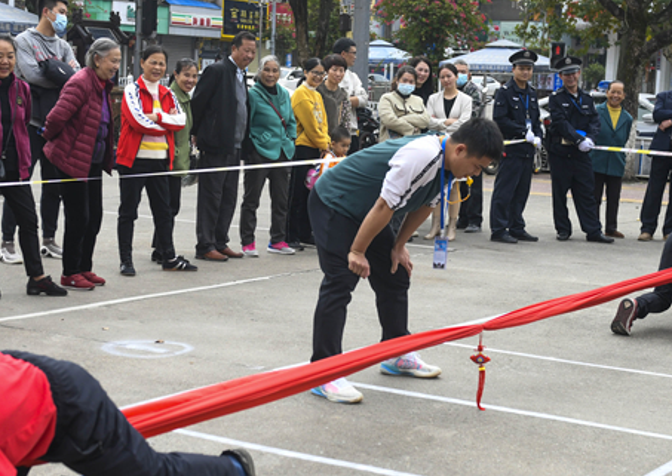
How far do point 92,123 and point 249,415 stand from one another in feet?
13.7

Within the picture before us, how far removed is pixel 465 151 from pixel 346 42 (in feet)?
25.4

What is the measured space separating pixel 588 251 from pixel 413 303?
166 inches

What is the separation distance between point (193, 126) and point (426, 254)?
2770mm

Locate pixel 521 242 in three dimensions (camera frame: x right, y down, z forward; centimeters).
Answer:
(214, 6, 1335)

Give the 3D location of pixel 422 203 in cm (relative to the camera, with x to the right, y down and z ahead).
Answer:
(46, -18, 618)

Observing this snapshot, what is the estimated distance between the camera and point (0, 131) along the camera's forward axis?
338 inches

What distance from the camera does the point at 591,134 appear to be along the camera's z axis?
1360cm

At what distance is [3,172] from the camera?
28.7 feet

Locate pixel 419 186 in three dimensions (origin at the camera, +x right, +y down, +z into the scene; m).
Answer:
(0.42, -0.26, 5.88)

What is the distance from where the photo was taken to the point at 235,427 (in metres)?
5.67

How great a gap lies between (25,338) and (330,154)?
5.26 meters

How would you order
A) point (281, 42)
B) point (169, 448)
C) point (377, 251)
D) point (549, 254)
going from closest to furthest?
point (169, 448) → point (377, 251) → point (549, 254) → point (281, 42)

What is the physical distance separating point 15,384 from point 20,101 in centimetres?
584

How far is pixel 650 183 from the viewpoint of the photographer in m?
14.0

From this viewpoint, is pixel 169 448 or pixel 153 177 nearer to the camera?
pixel 169 448

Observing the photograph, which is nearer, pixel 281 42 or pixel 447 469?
pixel 447 469

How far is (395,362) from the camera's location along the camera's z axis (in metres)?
7.00

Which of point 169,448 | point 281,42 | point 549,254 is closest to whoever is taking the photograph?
point 169,448

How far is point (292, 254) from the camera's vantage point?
11.7 m

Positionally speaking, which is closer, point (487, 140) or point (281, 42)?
point (487, 140)

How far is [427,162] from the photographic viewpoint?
579 centimetres

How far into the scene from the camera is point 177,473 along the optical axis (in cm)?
392
